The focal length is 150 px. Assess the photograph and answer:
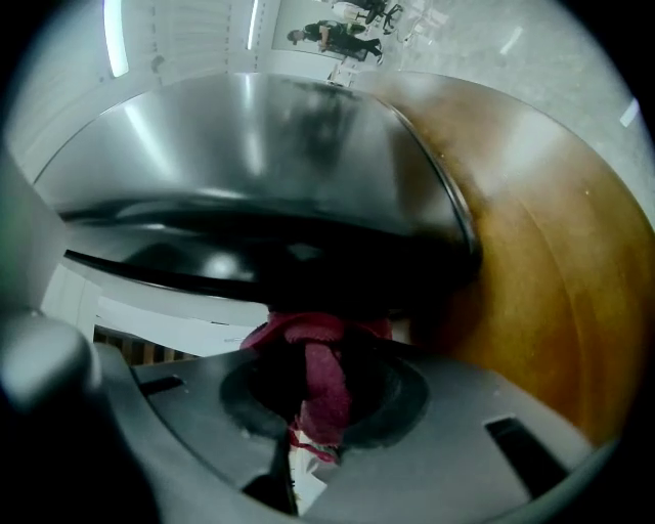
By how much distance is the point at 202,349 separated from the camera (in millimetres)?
782

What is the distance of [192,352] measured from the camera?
0.743 metres

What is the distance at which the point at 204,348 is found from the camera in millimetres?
793
